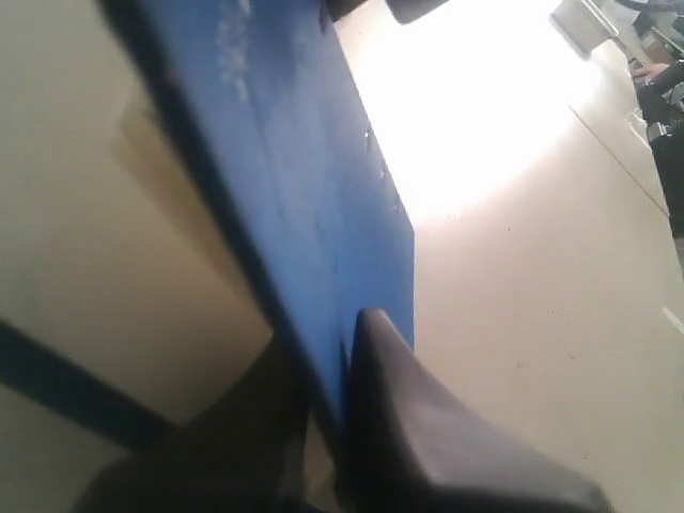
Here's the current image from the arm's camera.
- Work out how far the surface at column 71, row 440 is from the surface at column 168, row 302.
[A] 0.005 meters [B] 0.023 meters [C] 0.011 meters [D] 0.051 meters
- D
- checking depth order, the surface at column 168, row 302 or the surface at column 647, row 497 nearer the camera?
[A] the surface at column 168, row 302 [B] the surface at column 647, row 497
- A
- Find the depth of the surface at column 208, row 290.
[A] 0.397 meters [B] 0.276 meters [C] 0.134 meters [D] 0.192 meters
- D
